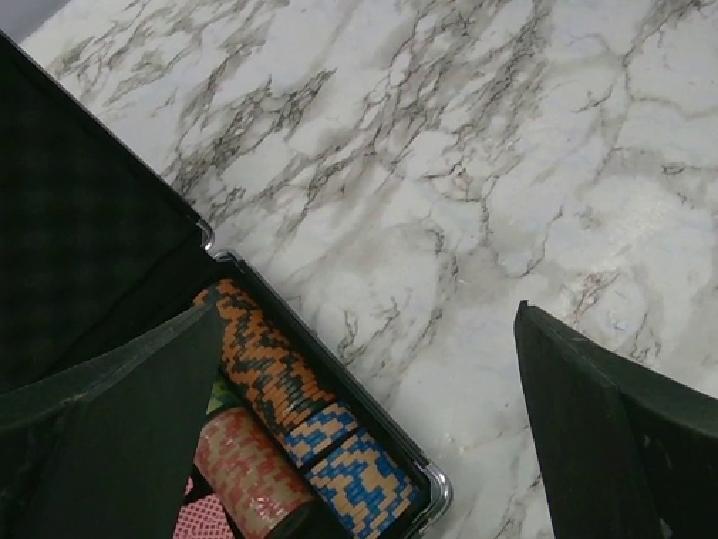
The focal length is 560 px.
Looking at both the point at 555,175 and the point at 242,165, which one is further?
the point at 242,165

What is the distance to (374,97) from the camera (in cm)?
42.4

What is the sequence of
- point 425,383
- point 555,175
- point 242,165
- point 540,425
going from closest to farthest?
1. point 540,425
2. point 425,383
3. point 555,175
4. point 242,165

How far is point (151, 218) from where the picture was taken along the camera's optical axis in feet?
1.161

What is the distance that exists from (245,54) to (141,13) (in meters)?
0.149

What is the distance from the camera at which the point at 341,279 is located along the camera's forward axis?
374 millimetres

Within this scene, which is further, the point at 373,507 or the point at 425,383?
the point at 425,383

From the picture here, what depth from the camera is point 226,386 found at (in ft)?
1.094

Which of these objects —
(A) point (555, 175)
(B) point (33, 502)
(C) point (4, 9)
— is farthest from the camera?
(C) point (4, 9)

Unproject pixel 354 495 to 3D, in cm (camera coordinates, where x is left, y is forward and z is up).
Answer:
(0.2, 27.4, -10.9)

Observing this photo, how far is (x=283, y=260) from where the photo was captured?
15.45 inches

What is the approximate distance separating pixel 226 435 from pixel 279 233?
15.0 cm

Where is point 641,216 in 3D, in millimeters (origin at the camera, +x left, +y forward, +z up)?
(-172, 328, 32)

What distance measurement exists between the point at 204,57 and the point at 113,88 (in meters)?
0.093

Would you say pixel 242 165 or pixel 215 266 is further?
pixel 242 165

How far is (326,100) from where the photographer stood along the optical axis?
43.7 cm

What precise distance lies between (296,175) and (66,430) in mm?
347

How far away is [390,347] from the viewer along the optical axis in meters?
0.346

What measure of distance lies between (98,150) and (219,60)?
0.675ft

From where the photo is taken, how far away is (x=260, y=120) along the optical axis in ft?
1.474

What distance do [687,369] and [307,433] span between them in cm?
20.5

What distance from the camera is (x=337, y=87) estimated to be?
1.438 ft

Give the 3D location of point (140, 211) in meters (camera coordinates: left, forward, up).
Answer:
(0.135, 0.350, 0.036)
